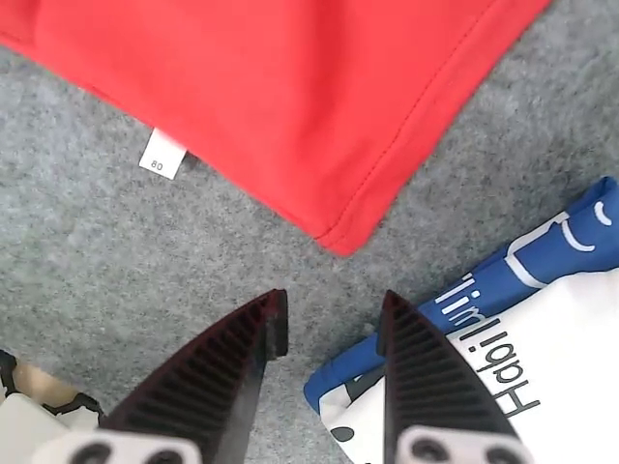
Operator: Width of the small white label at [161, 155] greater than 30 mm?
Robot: No
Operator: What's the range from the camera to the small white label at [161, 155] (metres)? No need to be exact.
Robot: It's about 0.18 m away.
